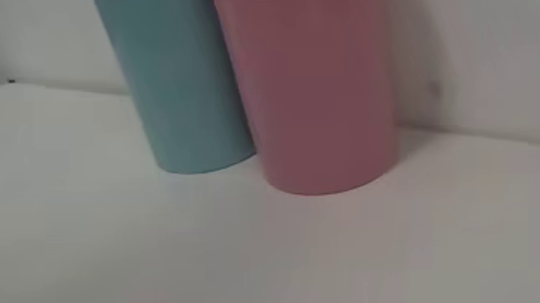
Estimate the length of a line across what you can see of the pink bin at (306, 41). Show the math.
True size ≈ 14.1 cm
Edge pixels: (237, 78), (386, 52)
Size in pixels = √((386 - 237)² + (78 - 52)²) = 151 px
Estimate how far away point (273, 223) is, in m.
0.564
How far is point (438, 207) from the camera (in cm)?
53.8
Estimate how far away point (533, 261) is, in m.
0.454
